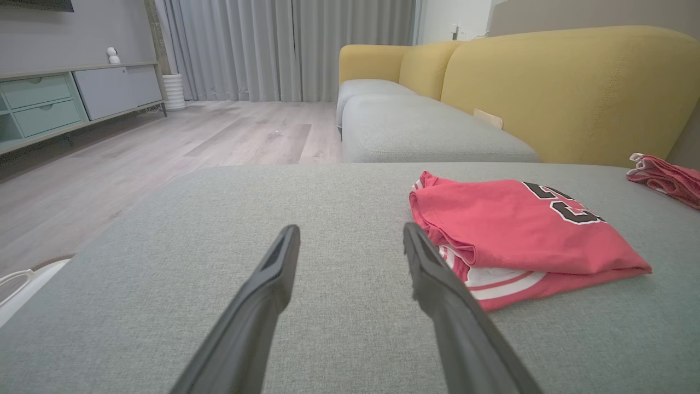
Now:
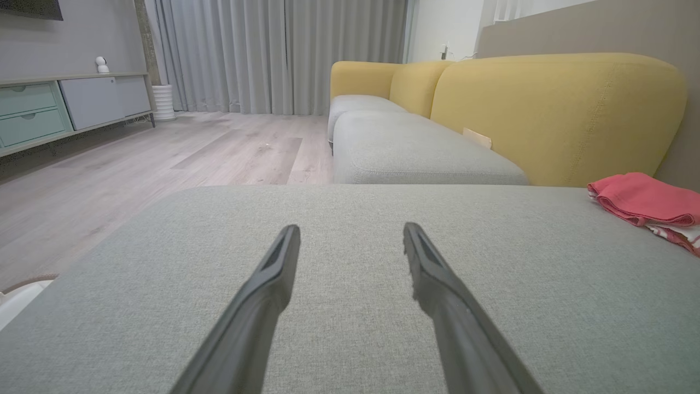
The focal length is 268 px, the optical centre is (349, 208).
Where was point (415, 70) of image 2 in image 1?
[425, 52]
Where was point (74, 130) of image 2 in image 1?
[90, 120]
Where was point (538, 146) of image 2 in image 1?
[550, 124]
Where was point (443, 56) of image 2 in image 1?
[454, 36]
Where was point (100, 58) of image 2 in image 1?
[111, 48]
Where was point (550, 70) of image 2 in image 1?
[564, 46]
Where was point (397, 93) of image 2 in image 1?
[407, 76]
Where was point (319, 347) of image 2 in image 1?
[327, 302]
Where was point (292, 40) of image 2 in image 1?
[299, 24]
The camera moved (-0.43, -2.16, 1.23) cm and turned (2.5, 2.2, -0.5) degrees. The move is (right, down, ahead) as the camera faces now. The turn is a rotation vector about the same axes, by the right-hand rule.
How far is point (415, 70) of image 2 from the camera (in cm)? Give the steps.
Same point in image 1: (425, 52)
Lens distortion: small
With the camera's turn undone = (425, 52) rotated by (-2.5, -2.2, 0.5) degrees = (414, 69)
Parallax in x = 414 - 415 = -1 px, too small to triangulate
Estimated depth ≈ 200.7 cm
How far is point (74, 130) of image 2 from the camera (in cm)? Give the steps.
Same point in image 1: (90, 120)
Lens distortion: too large to triangulate
Estimated depth ≈ 172.1 cm
